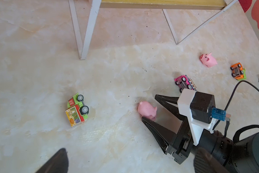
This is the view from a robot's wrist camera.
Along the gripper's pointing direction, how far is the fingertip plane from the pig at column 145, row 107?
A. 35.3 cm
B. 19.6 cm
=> B
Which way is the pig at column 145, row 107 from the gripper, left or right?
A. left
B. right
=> B
